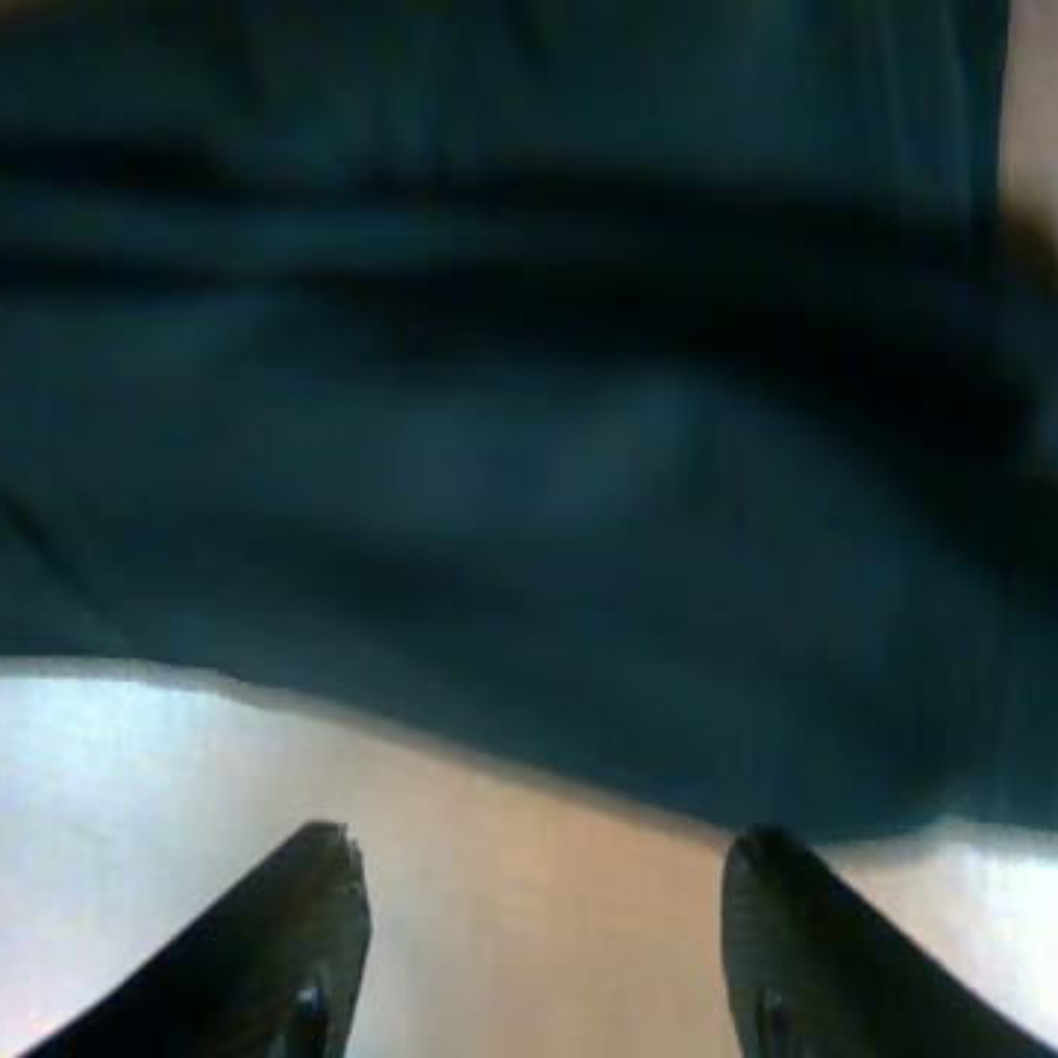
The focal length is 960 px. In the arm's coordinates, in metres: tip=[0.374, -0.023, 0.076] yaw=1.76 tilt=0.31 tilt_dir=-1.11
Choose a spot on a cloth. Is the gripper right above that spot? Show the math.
Cloth: pixel (418, 357)
Where the gripper would land: (671, 535)
Gap right in the picture: about -0.043 m
Gap up in the picture: about 0.027 m
Picture right, in the arm's axes = (cos(yaw), sin(yaw)) = (cos(1.76), sin(1.76)) = (-0.188, 0.982)
Picture up, in the arm's axes = (-sin(yaw), cos(yaw)) = (-0.982, -0.188)
Move = gap right * picture right + gap up * picture up = -0.043 * (-0.188, 0.982) + 0.027 * (-0.982, -0.188) = (-0.018, -0.047) m
Goal = tip + move = (0.374, -0.023) + (-0.018, -0.047) = (0.356, -0.070) m
Distance to move = sqrt((-0.018)^2 + (-0.047)^2) = 0.050 m
Lined up (within 0.02 m)? 0.050 >= 0.02, so no
